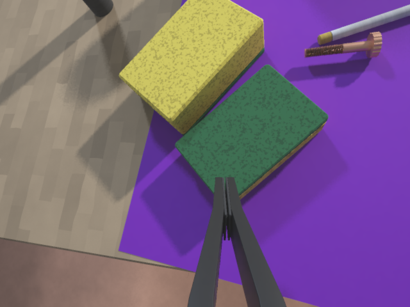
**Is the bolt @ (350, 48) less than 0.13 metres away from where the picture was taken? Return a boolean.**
False

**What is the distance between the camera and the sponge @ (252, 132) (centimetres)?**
20 centimetres

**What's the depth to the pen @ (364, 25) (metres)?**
0.22 metres

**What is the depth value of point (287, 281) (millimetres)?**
190 millimetres

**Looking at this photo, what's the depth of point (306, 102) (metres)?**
0.19 metres

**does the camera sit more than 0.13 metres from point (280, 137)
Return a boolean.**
True

